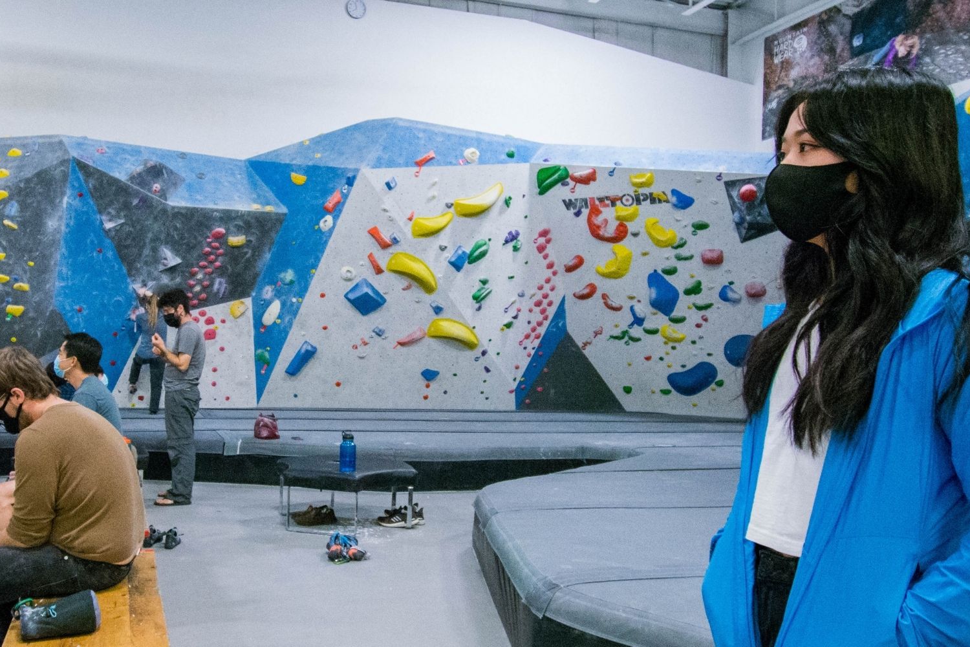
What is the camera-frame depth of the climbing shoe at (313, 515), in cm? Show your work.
Edge pixels: (290, 517), (335, 514)
Real size across the line of sight ≈ 25.8 cm
Size in the image = √((335 - 290)² + (517 - 514)²) = 45 px
Focal length ≈ 940 px
Distance = focal length · real size / size in the image = 940 · 25.8 / 45 = 538.9 cm
